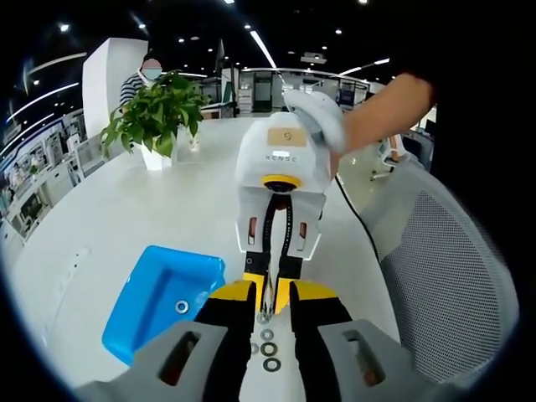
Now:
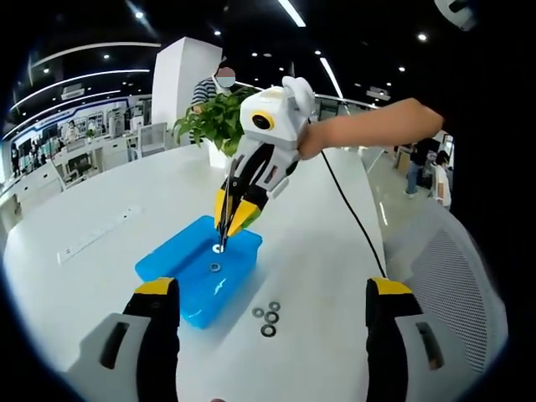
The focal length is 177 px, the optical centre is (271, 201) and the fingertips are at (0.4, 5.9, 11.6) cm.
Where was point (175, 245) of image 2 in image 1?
[131, 295]
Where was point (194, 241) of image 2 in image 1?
[151, 280]
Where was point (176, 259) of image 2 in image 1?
[139, 309]
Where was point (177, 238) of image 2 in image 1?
[129, 286]
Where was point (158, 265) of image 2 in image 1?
[124, 326]
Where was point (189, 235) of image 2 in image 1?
[142, 276]
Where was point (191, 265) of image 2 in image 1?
[156, 311]
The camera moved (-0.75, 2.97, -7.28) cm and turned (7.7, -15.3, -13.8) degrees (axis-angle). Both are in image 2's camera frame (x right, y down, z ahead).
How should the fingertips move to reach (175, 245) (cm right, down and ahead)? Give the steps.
Match in image 1: (131, 295)
Lens distortion: too large to triangulate
Depth ≈ 24.6 cm
Right of the camera ≈ -15.2 cm
Down from the camera ≈ 7.0 cm
From the fingertips = (right, down, depth) - fingertips = (-15.2, 7.0, 24.6) - (0.4, 5.9, 11.6) = (-15.6, 1.1, 13.0) cm
Between the fingers? no
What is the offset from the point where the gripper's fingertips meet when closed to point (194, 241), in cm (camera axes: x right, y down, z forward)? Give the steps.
Match in image 1: (151, 280)
Lens distortion: too large to triangulate
Depth ≈ 28.7 cm
Right of the camera ≈ -13.5 cm
Down from the camera ≈ 7.1 cm
From the fingertips = (right, down, depth) - fingertips = (-13.5, 7.1, 28.7) - (0.4, 5.9, 11.6) = (-13.9, 1.2, 17.1) cm
Between the fingers? no
